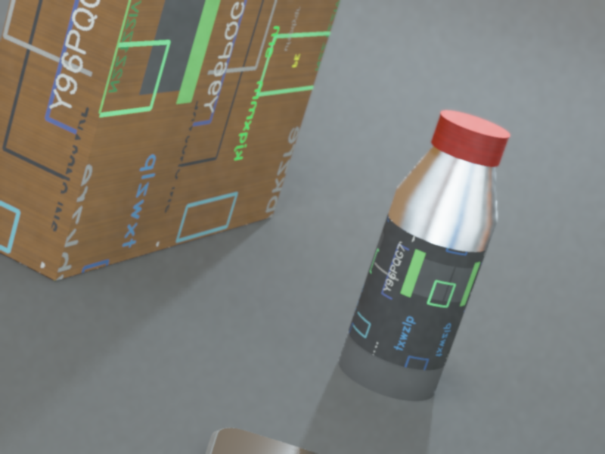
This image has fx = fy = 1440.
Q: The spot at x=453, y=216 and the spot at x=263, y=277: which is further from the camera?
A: the spot at x=263, y=277
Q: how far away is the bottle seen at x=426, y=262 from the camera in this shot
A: 59.0 cm
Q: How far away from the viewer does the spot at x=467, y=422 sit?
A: 60.8 cm
